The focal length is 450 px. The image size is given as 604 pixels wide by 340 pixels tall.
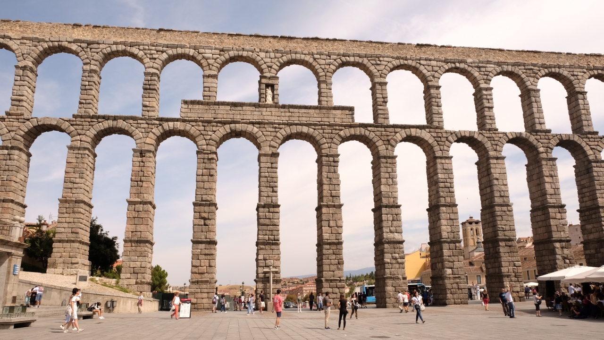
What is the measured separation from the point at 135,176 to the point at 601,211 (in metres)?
28.8

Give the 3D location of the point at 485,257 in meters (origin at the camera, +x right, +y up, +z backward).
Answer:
(11.43, -5.41, -28.08)

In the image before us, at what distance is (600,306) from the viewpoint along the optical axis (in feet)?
56.0

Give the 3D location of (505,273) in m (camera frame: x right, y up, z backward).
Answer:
(12.02, -6.11, -26.66)

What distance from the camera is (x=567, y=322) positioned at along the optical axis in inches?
643

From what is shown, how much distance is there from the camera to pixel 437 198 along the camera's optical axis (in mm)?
27484

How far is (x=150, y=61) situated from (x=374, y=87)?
14.2 m

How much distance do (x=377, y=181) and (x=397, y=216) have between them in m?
2.48

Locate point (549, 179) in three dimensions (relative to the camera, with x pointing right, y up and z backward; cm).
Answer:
(1580, -59, -2889)

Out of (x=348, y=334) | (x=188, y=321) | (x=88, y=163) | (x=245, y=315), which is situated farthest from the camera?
(x=88, y=163)

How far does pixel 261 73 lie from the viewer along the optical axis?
2853cm

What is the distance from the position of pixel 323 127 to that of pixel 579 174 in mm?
17839

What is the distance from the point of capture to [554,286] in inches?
987

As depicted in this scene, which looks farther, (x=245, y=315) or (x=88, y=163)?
(x=88, y=163)

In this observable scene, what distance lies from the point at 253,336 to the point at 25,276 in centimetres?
1491

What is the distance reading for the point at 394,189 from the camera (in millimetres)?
27031

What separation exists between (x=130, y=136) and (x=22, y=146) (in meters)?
5.95

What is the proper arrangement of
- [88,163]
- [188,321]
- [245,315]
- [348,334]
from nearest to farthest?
1. [348,334]
2. [188,321]
3. [245,315]
4. [88,163]

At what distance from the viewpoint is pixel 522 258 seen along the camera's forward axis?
68.2m

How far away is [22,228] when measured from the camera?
17641mm

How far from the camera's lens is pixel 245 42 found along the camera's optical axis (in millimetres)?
29000

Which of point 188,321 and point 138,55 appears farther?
point 138,55

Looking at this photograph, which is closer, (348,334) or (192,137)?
(348,334)
